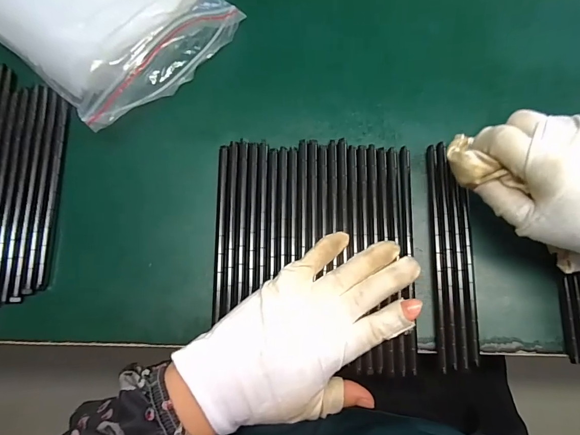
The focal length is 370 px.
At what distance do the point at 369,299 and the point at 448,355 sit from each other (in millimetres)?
73

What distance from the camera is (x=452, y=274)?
25.7 centimetres

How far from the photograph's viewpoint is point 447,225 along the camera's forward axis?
26.7 cm

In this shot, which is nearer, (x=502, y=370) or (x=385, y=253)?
(x=385, y=253)

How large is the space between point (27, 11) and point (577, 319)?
1.536 feet

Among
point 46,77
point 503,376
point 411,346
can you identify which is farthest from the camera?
point 503,376

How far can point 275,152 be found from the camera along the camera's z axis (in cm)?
30.4

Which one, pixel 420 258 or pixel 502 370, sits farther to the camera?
pixel 502 370

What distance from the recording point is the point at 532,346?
242mm

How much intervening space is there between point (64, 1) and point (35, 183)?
141 millimetres

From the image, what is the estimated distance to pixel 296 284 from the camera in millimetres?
251

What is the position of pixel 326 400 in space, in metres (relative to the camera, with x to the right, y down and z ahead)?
(0.026, 0.122, 0.234)

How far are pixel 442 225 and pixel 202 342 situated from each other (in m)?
0.189

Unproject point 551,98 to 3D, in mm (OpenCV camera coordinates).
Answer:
(223, -100, 286)

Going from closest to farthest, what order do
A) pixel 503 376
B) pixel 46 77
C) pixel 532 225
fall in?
1. pixel 532 225
2. pixel 46 77
3. pixel 503 376

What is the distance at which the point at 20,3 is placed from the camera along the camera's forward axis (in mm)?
318

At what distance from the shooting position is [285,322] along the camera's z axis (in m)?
0.238

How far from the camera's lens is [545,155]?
0.193 meters

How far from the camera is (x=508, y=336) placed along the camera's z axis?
0.247 m

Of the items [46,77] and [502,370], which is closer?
[46,77]

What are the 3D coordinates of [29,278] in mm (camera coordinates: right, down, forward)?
(-190, 48, 306)

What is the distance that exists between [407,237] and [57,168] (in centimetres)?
28.3

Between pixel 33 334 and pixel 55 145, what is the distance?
0.487 ft
